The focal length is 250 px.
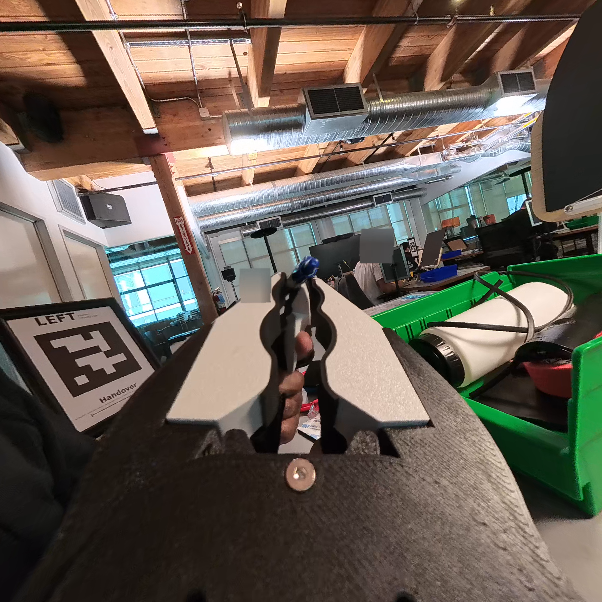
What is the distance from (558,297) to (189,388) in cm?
41.9

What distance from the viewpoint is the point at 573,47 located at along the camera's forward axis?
48.9 cm

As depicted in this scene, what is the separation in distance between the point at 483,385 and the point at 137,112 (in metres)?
3.449

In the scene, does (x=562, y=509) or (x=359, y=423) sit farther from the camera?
(x=562, y=509)

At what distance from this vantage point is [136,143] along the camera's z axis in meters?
2.780

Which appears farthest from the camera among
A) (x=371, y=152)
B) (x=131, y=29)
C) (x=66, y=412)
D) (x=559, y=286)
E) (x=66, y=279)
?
(x=371, y=152)

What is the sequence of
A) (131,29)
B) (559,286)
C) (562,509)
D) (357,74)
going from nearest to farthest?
(562,509) < (559,286) < (131,29) < (357,74)

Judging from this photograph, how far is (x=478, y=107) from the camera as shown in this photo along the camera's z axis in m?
3.305

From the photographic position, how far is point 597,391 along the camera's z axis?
0.125m

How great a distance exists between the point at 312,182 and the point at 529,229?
3438 millimetres

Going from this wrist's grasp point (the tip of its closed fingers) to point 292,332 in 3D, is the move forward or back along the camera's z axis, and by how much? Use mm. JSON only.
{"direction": "forward", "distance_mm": 41}

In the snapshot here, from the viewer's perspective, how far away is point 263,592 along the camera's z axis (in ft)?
0.124

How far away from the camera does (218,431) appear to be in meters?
0.063

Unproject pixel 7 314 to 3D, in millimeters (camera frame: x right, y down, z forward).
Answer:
(-571, 26, 490)

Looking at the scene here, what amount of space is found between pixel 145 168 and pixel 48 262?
158.8 cm

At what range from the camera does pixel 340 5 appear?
7.585 feet

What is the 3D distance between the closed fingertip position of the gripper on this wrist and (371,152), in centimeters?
577.5

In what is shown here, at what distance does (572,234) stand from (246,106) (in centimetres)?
425.4

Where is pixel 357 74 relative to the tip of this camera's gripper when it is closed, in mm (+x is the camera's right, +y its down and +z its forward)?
(656, -2607, 2766)

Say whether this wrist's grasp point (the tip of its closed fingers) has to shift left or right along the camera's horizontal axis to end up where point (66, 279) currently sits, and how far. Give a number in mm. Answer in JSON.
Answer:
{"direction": "left", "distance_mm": 2475}

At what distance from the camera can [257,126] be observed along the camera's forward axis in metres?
2.546

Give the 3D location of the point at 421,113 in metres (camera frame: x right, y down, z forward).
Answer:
(1.473, -2.285, 3.086)

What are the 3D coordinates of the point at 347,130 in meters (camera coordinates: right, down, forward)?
(0.541, -1.981, 2.935)

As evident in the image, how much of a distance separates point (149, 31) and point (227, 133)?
88.4cm

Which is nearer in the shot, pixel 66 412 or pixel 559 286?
pixel 559 286

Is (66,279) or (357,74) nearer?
(66,279)

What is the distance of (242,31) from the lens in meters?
2.272
